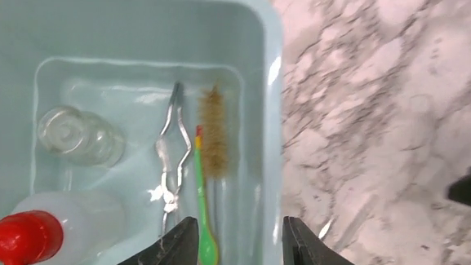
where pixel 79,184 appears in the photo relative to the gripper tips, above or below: Above.
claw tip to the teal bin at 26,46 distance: 0.243 m.
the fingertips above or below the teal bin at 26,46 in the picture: Below.
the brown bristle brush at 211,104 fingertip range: 0.226 m.
